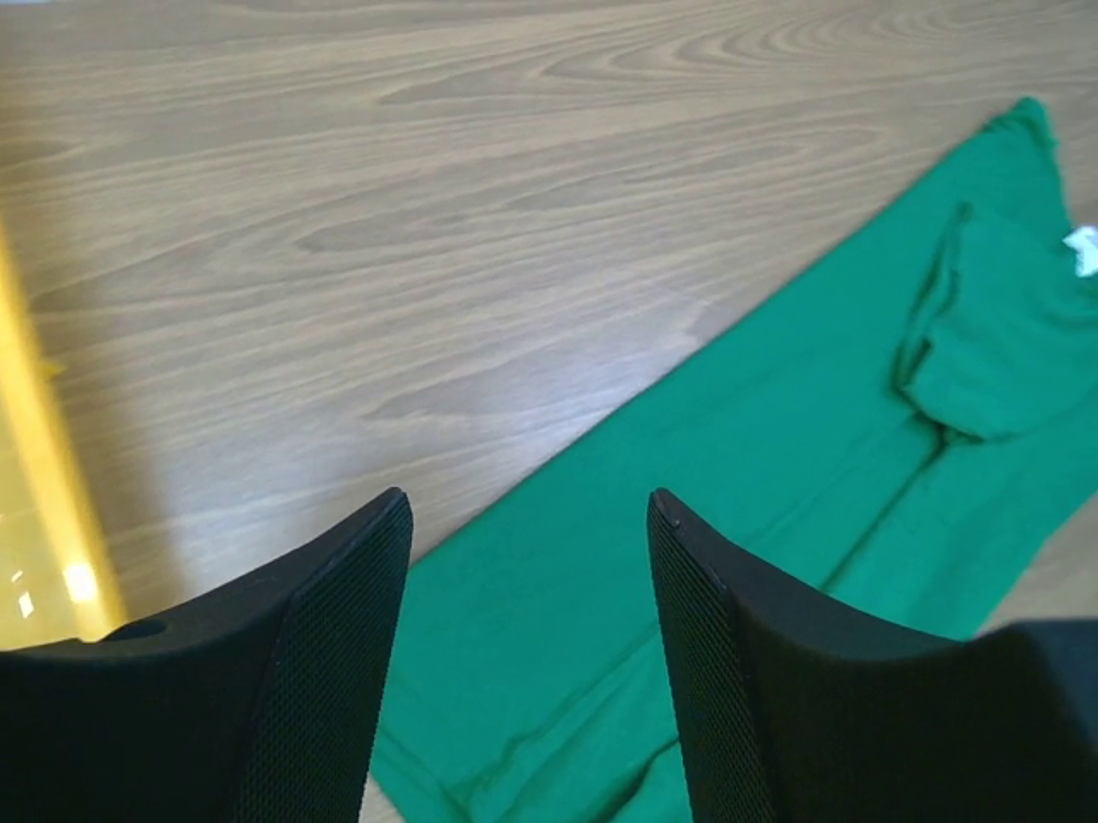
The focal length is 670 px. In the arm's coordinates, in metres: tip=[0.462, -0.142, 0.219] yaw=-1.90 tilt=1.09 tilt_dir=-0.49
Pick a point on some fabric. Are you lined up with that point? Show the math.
Fabric: at (886, 432)
Where the gripper would land, going straight down: (425, 520)
Offset right in the picture ≈ 0.287 m
Offset up in the picture ≈ 0.057 m
Picture right, in the arm's axes = (cos(yaw), sin(yaw)) = (cos(-1.90), sin(-1.90)) = (-0.323, -0.946)
Picture up, in the arm's axes = (-sin(yaw), cos(yaw)) = (0.946, -0.323)
Move = offset right · picture right + offset up · picture up = 0.287 · (-0.323, -0.946) + 0.057 · (0.946, -0.323) = (-0.039, -0.290) m
New position = tip + move = (0.462, -0.142) + (-0.039, -0.290) = (0.423, -0.432) m
Distance to move = √((-0.039)² + (-0.290)²) = 0.293 m
Lined up (within 0.02 m)? 0.293 ≥ 0.02, so no
